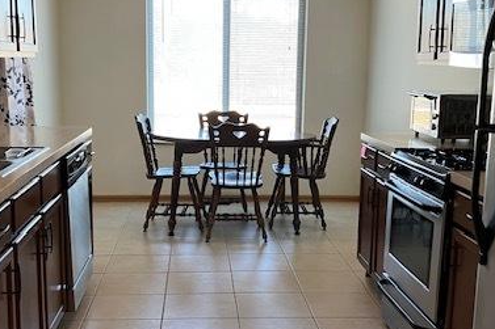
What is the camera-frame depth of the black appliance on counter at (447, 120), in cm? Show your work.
Opposite edges: (410, 117), (476, 117)
True size across the line of sight: about 34.3 cm
Apparent size = 476 - 410 = 66 px
Focal length: about 690 px
Distance from the camera = focal length * true size / apparent size = 690 * 34.3 / 66 = 358.6 cm
